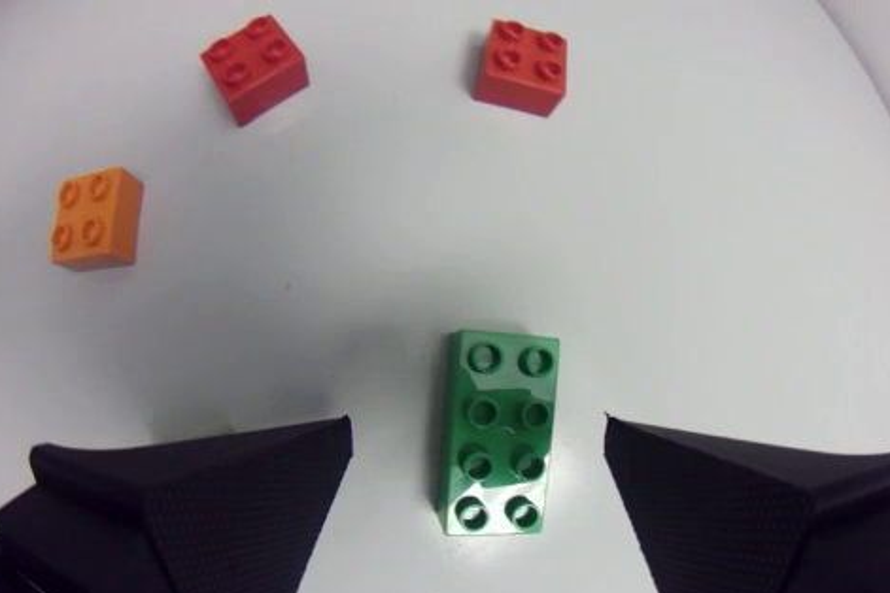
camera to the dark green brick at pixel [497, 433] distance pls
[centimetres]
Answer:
12.3 centimeters
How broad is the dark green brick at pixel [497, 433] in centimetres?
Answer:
3.2 centimeters
